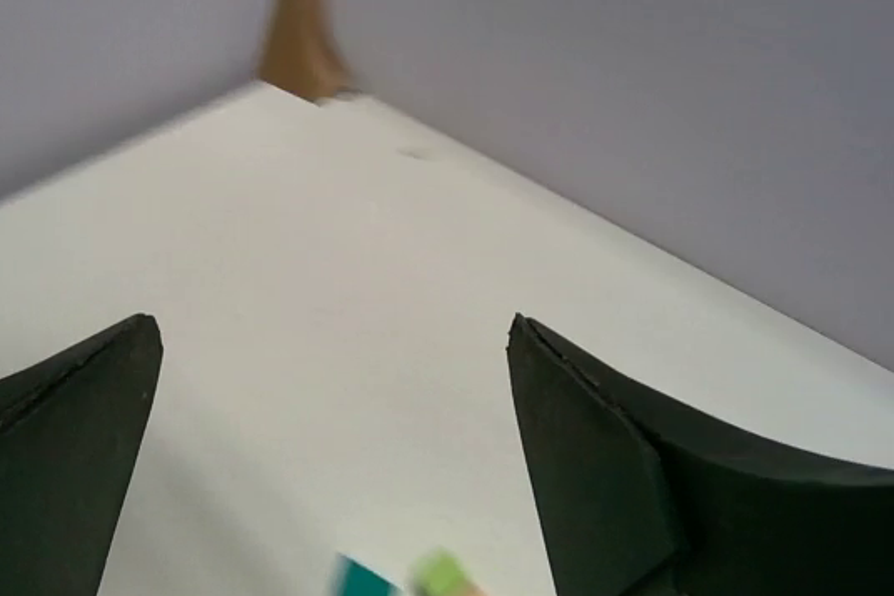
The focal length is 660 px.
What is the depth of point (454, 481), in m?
0.471
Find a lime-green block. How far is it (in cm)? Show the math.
Pixel: (444, 580)
Edges: (421, 592), (460, 566)
Size in pixels = √((460 - 421)² + (592 - 566)²) = 47 px
Real size ≈ 3.1 cm
Distance = focal length · real size / size in pixels = 660 · 3.1 / 47 = 43.5 cm
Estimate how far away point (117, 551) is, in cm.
44.2
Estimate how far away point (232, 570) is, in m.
0.431
